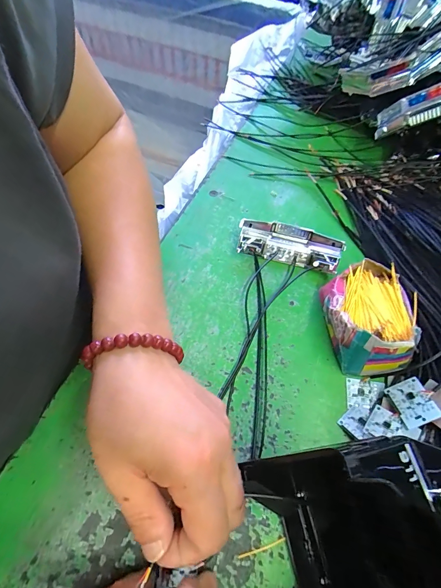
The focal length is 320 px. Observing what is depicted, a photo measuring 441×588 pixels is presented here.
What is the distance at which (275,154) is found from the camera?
15.35 inches

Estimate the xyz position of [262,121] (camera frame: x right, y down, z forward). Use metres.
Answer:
(0.054, -0.221, 0.414)

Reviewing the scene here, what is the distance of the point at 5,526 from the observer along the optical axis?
8.15 inches

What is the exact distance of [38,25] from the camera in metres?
0.16

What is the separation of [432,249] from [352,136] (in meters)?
0.18

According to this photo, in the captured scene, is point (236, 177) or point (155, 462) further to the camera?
point (236, 177)

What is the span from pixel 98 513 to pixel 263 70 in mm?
581

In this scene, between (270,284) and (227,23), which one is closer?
(270,284)

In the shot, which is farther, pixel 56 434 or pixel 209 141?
pixel 209 141

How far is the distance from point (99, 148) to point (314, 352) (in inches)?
9.26

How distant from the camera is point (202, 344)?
0.27 meters

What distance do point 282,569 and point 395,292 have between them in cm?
21.9

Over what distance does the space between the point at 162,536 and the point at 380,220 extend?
322 mm

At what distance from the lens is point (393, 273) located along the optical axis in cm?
27.9

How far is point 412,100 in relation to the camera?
0.34 metres

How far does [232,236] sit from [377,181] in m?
0.17

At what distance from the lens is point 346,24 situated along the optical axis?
15.89 inches

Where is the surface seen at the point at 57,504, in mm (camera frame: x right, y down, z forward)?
(-108, 139, 214)

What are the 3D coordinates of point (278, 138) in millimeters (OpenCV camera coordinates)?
(72, -191, 397)

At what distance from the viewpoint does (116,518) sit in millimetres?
214

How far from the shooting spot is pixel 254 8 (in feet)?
2.13

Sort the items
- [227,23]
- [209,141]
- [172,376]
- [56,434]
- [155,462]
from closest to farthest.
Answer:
[155,462]
[172,376]
[56,434]
[209,141]
[227,23]

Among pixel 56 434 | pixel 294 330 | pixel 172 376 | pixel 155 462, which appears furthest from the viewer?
pixel 294 330
